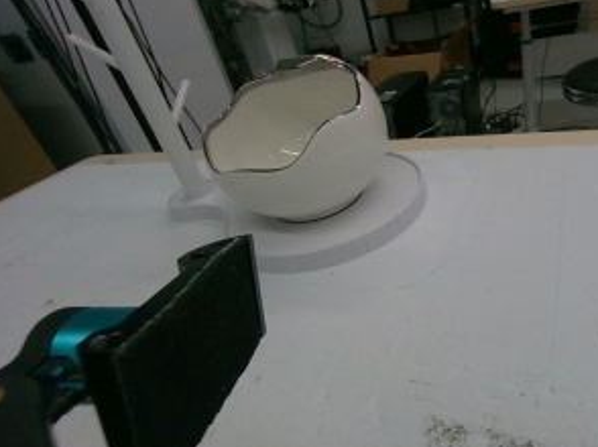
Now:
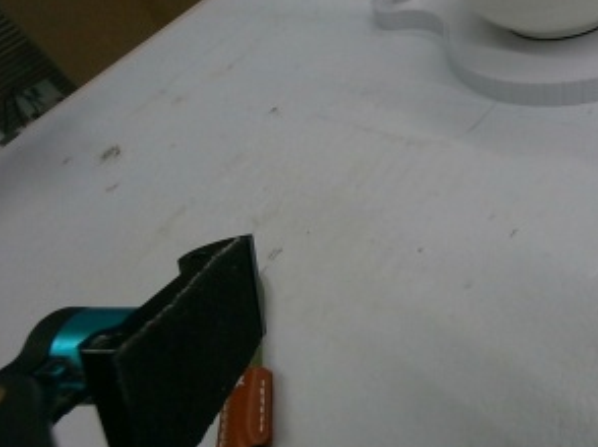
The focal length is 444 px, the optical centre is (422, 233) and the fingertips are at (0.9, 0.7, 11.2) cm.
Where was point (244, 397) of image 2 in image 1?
out of view
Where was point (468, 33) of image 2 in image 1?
[246, 221]
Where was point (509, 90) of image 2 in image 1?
[273, 263]
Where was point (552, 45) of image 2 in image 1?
[308, 226]
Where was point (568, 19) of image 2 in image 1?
[320, 204]
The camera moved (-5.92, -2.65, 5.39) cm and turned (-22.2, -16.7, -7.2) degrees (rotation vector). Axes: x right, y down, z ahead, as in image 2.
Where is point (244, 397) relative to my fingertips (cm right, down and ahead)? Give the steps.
Same point in image 1: out of view, so can't triangulate
Estimated depth ≈ 17.8 cm
Right of the camera = (x - centre x) × depth / focal length = (244 - 422) × 17.8 / 444 = -7.1 cm
Down from the camera = (y - centre y) × depth / focal length = (397 - 233) × 17.8 / 444 = 6.6 cm
From the fingertips = (right, down, depth) - fingertips = (-7.1, 6.6, 17.8) - (0.9, 0.7, 11.2) = (-8.0, 5.9, 6.6) cm
Would closing now pinch that exact spot? no
